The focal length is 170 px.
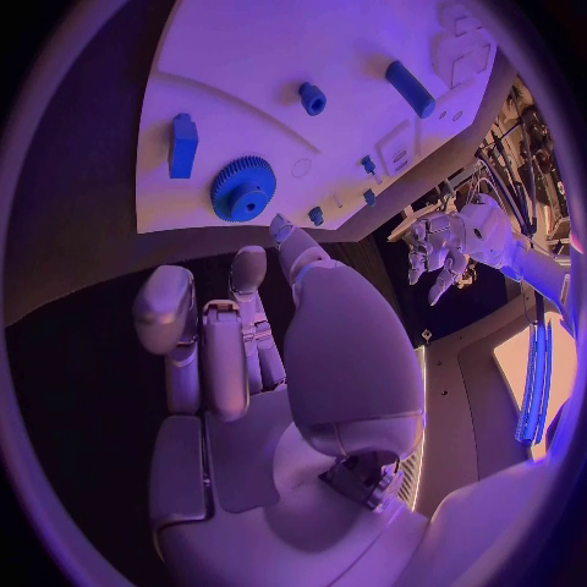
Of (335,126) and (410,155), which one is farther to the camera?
(410,155)

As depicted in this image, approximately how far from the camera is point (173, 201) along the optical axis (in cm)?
10.6

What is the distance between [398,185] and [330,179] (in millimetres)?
244

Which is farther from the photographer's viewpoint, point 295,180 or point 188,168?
point 295,180

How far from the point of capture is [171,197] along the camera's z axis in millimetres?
102

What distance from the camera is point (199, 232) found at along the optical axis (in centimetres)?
16.1

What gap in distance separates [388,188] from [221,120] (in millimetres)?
361

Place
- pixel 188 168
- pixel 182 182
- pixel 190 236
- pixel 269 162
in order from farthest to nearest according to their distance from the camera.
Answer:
pixel 190 236
pixel 269 162
pixel 182 182
pixel 188 168

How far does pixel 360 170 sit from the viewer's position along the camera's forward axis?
19.8 cm

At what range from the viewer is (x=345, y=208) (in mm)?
301

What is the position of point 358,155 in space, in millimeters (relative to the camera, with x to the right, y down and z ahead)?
(86, -137, 167)

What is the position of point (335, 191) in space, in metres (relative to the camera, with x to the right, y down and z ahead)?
(0.070, -0.124, 0.225)

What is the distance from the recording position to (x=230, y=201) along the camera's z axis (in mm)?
121

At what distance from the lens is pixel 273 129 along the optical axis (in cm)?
9.8

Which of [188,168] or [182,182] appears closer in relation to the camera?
[188,168]

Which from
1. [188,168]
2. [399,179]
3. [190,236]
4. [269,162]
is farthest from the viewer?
[399,179]

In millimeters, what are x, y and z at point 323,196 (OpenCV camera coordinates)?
(50, -114, 223)

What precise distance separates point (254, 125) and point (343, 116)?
0.069m

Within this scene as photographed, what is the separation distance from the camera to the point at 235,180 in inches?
4.36

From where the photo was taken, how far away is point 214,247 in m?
0.205

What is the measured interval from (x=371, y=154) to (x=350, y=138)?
0.222ft
